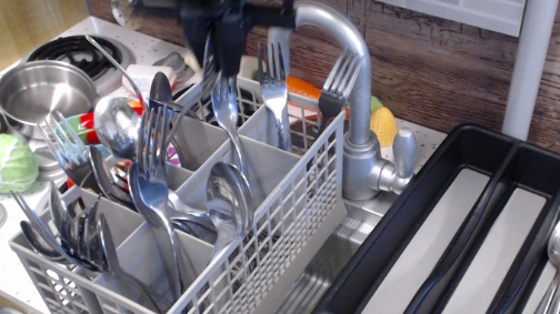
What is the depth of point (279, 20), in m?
0.411
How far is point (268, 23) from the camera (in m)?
0.414
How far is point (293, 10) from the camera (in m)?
0.411
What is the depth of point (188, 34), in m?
0.414
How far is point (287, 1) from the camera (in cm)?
40.1
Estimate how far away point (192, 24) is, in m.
0.407
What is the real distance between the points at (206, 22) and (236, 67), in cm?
3.6
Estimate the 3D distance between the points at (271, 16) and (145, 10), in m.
0.078
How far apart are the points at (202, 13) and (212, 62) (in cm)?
4.3
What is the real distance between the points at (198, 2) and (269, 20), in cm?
4.4
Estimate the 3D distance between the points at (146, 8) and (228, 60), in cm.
5.7
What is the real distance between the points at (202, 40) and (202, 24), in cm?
1.1
